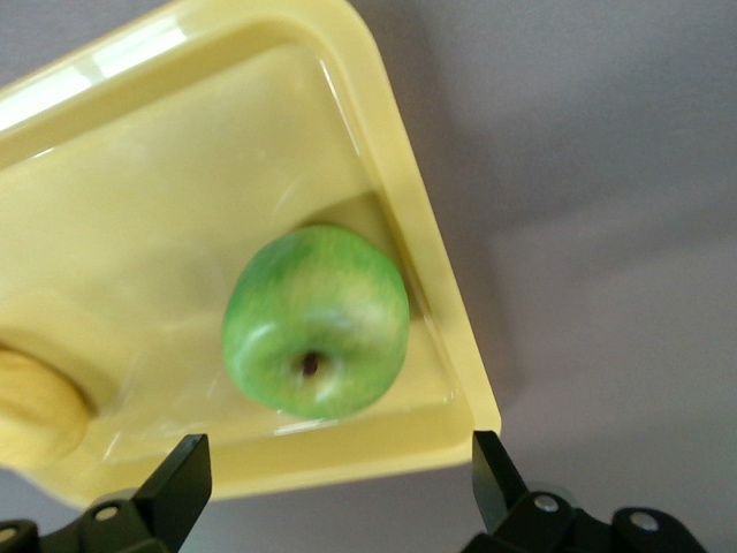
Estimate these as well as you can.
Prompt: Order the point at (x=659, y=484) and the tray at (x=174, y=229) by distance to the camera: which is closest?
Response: Should be the tray at (x=174, y=229).

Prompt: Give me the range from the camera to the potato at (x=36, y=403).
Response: Around 273 millimeters.

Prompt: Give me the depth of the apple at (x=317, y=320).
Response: The camera is 167 millimeters from the apple at (x=317, y=320).

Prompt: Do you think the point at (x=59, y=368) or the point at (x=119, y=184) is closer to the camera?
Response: That would be the point at (x=119, y=184).

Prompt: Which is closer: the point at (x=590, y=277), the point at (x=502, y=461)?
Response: The closer one is the point at (x=502, y=461).

